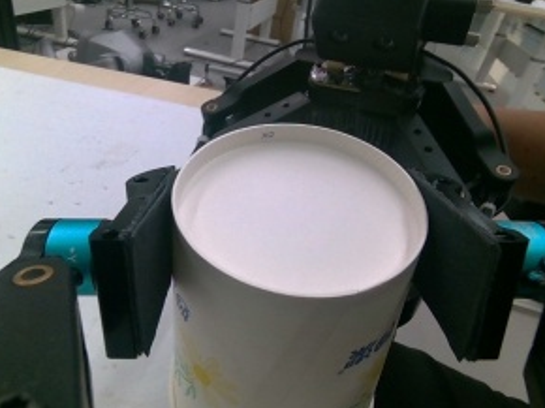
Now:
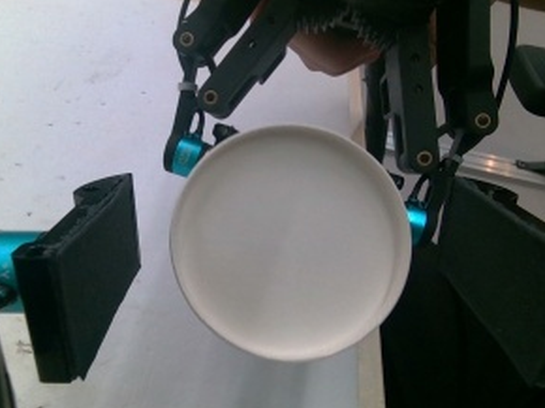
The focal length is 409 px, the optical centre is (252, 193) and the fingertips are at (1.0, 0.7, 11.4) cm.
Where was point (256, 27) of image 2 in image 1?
[271, 107]
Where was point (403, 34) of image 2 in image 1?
[403, 119]
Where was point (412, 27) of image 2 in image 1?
[408, 115]
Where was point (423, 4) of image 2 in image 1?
[411, 98]
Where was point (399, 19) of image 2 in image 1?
[394, 112]
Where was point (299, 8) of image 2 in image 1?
[309, 103]
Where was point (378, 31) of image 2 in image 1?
[377, 120]
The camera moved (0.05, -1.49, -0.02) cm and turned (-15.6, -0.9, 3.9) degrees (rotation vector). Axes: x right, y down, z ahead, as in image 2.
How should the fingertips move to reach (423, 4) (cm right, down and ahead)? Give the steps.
Match in image 1: (411, 98)
Lens distortion: small
With the camera's turn undone = (411, 98) rotated by (15.6, 0.9, -3.9) degrees = (425, -45)
Parallax in y = -45 - 4 = -49 px
Pixels from centre = -45 - 193 = -238 px
Depth = (focal length * move down - pixels from centre * move ahead) / parallax = (409 * (-1.49) - (-238) * (-0.02)) / (-49) = (-609.41 - 4.76) / (-49) = -614.17 / (-49) = 12.5 cm
Right of the camera = (x - centre x) * depth / focal length = (423 - 252) * 12.5 / 409 = 5.2 cm
Down from the camera = (y - centre y) * depth / focal length = (4 - 193) * 12.5 / 409 = -5.8 cm
Offset = (right, down, depth) - fingertips = (5.2, -5.8, 12.5) - (1.0, 0.7, 11.4) = (4.2, -6.5, 1.1) cm
Would the fingertips close on that exact spot? no
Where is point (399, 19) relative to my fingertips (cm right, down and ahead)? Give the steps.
Match in image 1: (394, 112)
Lens distortion: small
With the camera's turn undone = (394, 112) rotated by (15.6, 0.9, -3.9) degrees = (406, -26)
Parallax in y = -26 - 19 = -45 px
Pixels from centre = -26 - 193 = -219 px
Depth = (focal length * move down - pixels from centre * move ahead) / parallax = (409 * (-1.49) - (-219) * (-0.02)) / (-45) = (-609.41 - 4.38) / (-45) = -613.79 / (-45) = 13.6 cm
Right of the camera = (x - centre x) * depth / focal length = (399 - 252) * 13.6 / 409 = 4.9 cm
Down from the camera = (y - centre y) * depth / focal length = (19 - 193) * 13.6 / 409 = -5.8 cm
Offset = (right, down, depth) - fingertips = (4.9, -5.8, 13.6) - (1.0, 0.7, 11.4) = (3.9, -6.5, 2.2) cm
Would the fingertips close on that exact spot? no
